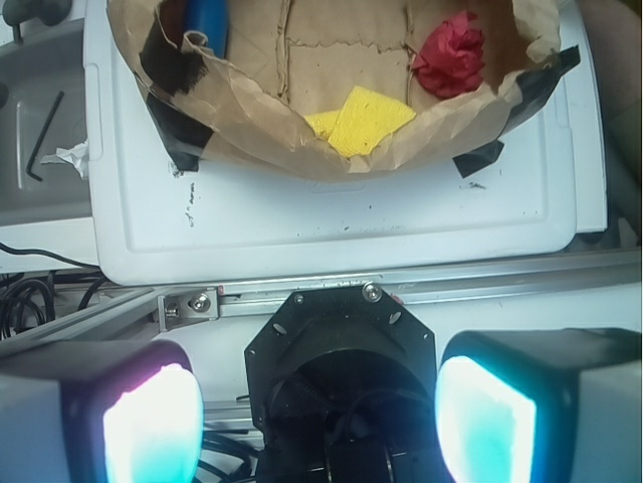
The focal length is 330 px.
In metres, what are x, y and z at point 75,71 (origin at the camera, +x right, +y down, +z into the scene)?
(-0.252, -0.191, 0.340)

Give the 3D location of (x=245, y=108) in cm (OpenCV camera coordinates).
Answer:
(-2.8, -6.4, 15.3)

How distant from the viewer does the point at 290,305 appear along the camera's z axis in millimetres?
270

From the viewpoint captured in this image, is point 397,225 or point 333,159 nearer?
point 333,159

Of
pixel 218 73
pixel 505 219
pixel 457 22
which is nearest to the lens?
pixel 218 73

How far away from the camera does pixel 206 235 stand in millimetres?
280

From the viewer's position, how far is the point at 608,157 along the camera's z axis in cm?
28.5

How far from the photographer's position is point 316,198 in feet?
0.92

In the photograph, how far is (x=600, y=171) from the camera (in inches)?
11.24

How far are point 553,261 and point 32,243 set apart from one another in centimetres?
48.6

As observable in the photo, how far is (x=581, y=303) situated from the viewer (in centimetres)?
28.5

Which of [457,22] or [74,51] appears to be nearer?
[457,22]

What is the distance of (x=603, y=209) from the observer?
0.937 ft

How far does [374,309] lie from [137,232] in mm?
208

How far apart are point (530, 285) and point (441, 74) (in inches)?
7.63

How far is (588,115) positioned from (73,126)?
518mm

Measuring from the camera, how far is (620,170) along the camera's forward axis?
0.28 metres

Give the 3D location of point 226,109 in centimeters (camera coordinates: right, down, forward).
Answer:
(-3.7, -6.5, 15.6)

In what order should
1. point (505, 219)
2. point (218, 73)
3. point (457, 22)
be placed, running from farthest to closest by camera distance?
point (505, 219) → point (457, 22) → point (218, 73)

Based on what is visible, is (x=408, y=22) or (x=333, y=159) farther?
(x=408, y=22)

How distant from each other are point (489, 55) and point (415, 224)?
0.473 ft

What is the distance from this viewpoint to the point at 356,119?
0.789 feet

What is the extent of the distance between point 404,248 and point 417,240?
13 millimetres
